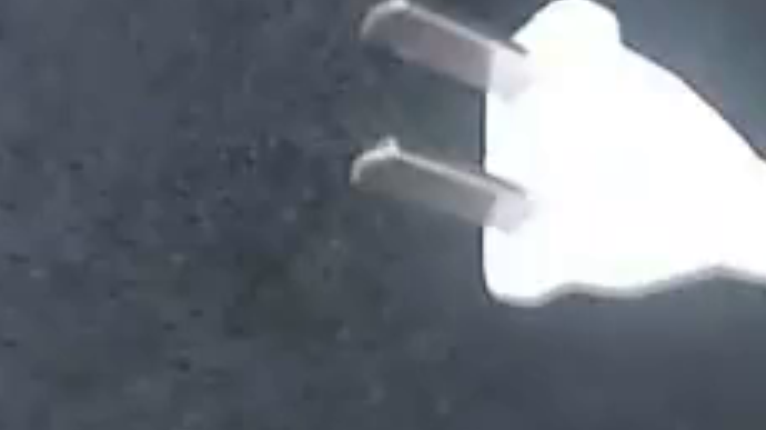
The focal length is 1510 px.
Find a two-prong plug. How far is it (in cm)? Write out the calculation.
Location: (634, 198)
Edge pixels: (619, 293), (624, 40)
Size in the image = √((624 − 619)² + (293 − 40)²) = 253 px
Actual size ≈ 2.3 cm
Depth = focal length × actual size ÷ size in the image = 1510 × 2.3 ÷ 253 = 13.7 cm
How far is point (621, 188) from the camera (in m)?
0.134
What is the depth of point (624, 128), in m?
0.132
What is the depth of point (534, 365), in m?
0.151
